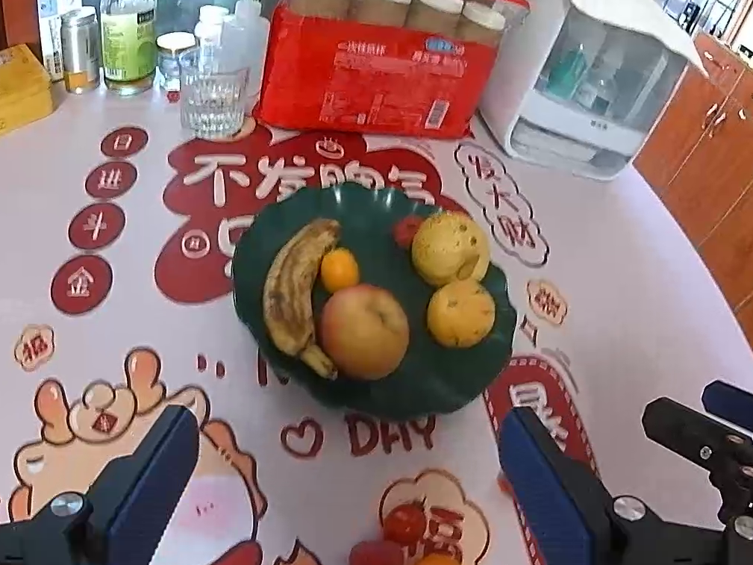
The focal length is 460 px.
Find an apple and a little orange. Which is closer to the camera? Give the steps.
Apple: at (365, 332), depth ≈ 29.6 cm
Little orange: at (340, 269), depth ≈ 35.3 cm
Depths: 29.6 < 35.3
Answer: apple
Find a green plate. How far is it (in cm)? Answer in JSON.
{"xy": [421, 392], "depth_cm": 32.8}
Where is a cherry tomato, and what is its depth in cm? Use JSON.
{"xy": [407, 229], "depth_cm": 41.0}
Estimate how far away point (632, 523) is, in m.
0.064
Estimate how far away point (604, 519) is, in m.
0.067
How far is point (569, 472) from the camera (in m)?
0.082
